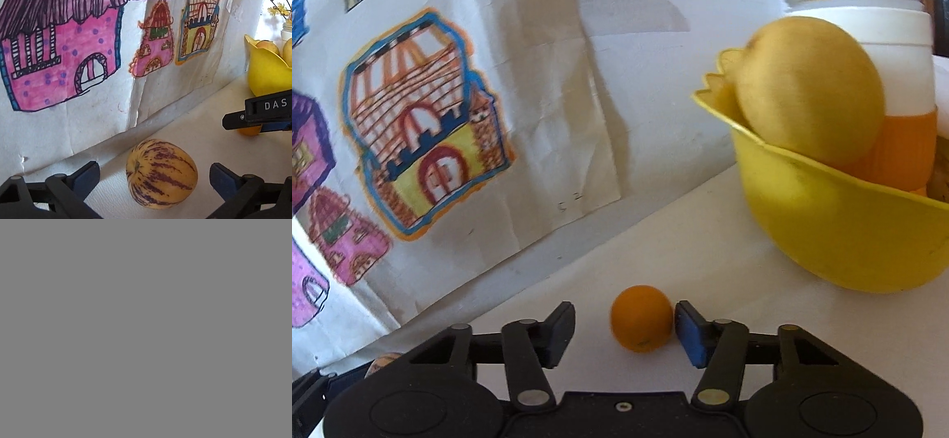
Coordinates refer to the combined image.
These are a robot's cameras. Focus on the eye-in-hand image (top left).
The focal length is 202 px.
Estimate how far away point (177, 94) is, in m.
0.218
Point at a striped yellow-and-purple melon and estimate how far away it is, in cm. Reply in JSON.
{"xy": [161, 172], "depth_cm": 12.4}
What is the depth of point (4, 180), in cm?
8.5
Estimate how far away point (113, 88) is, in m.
0.133
